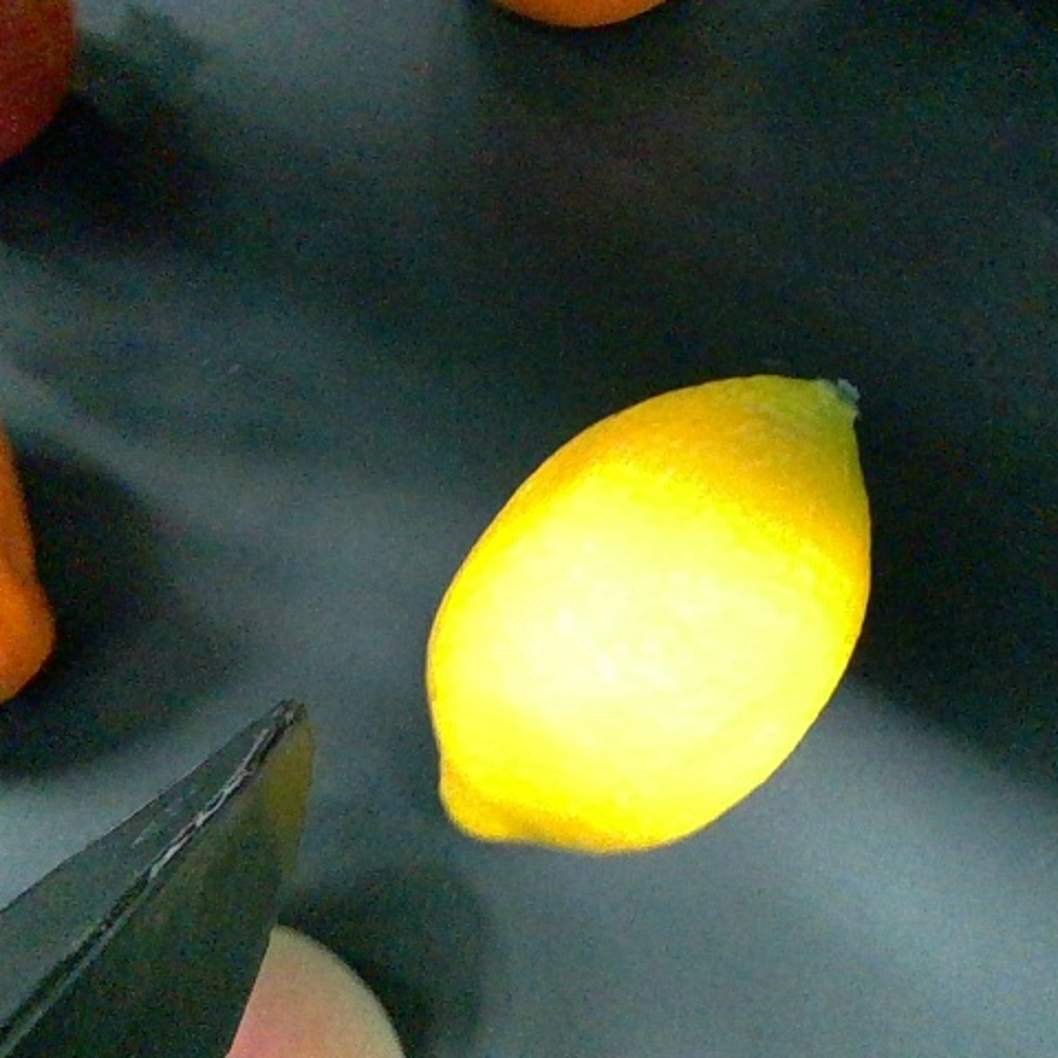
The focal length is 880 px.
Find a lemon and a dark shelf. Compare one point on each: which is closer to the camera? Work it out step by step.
Lemon: at (655, 618), depth ≈ 12.1 cm
Dark shelf: at (1052, 265), depth ≈ 22.0 cm
Depths: 12.1 < 22.0
Closer to the camera: lemon
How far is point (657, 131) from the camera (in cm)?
22.5
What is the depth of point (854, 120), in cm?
22.8
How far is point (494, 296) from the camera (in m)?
0.21
